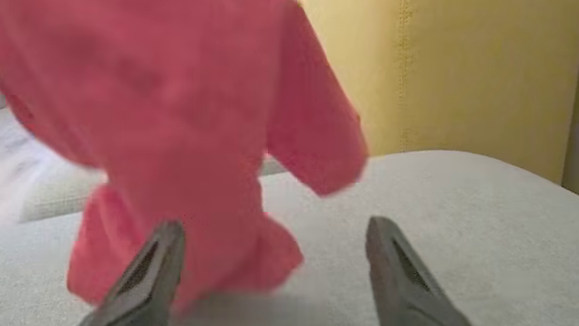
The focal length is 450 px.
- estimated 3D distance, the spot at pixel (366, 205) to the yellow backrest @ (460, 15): 36.0 centimetres.
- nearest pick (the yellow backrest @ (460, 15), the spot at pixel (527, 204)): The spot at pixel (527, 204).
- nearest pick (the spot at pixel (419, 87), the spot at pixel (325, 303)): The spot at pixel (325, 303).
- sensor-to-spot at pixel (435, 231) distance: 36.7 centimetres.
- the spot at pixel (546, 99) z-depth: 70.3 centimetres.
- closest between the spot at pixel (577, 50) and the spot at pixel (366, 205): The spot at pixel (366, 205).
